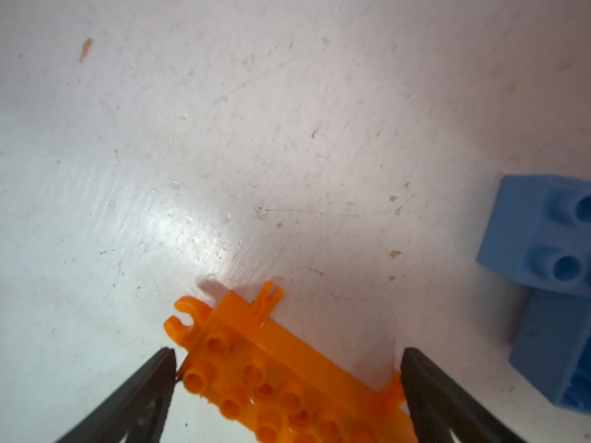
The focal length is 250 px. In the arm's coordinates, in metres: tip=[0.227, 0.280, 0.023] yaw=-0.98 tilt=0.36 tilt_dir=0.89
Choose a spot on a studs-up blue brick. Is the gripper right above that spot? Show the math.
Studs-up blue brick: pixel (569, 239)
Where the gripper would land: (290, 362)
Offset right in the picture ≈ 0.085 m
Offset up in the picture ≈ 0.048 m
Picture right, in the arm's axes = (cos(yaw), sin(yaw)) = (cos(-0.98), sin(-0.98)) = (0.557, -0.830)
Picture up, in the arm's axes = (-sin(yaw), cos(yaw)) = (0.830, 0.557)
Move = offset right * picture right + offset up * picture up = 0.085 * (0.557, -0.830) + 0.048 * (0.830, 0.557) = (0.087, -0.044) m
New position = tip + move = (0.227, 0.280) + (0.087, -0.044) = (0.314, 0.236) m
Length of the move = sqrt(0.087^2 + (-0.044)^2) = 0.097 m
Lined up (within 0.02 m)? 0.097 >= 0.02, so no
